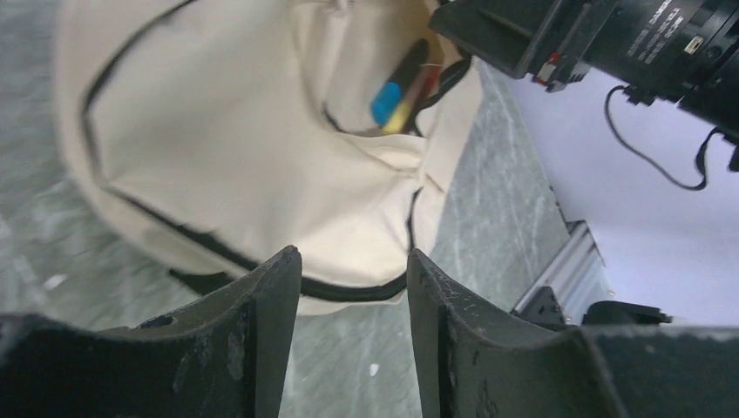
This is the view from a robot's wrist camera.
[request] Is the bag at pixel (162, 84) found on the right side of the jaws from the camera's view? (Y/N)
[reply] N.
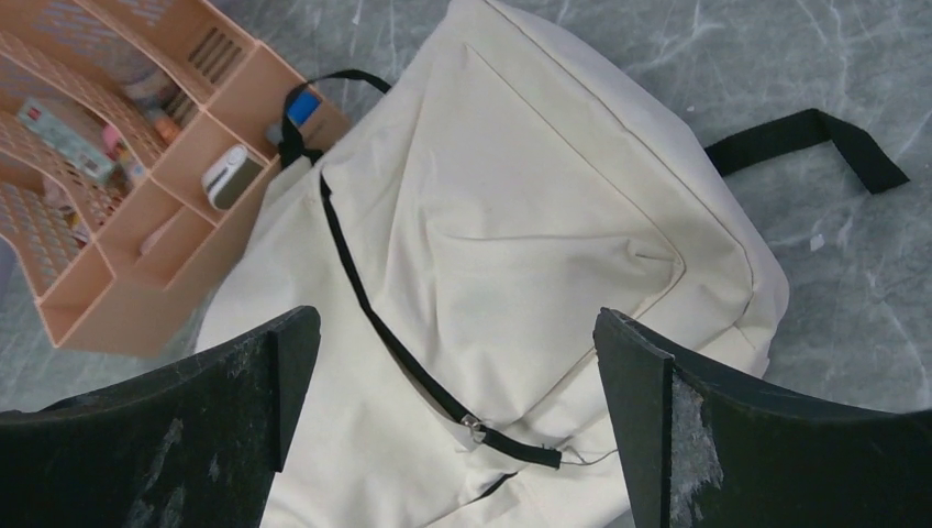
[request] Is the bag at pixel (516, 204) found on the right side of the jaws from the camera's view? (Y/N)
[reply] Y.
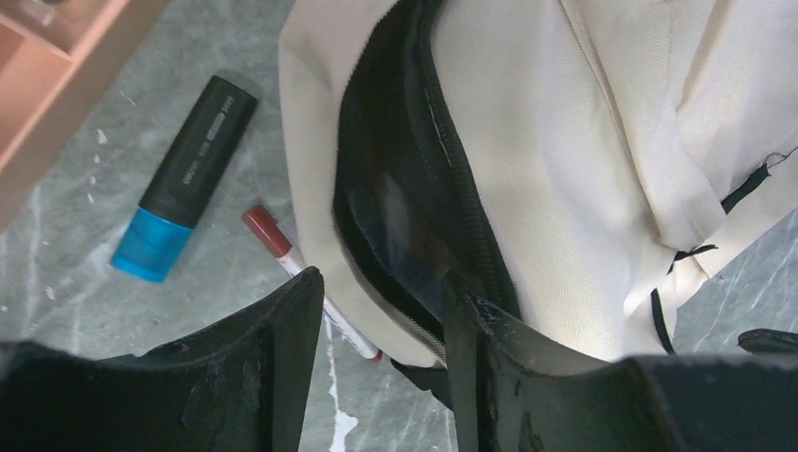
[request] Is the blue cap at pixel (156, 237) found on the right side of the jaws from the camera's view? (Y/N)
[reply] N.
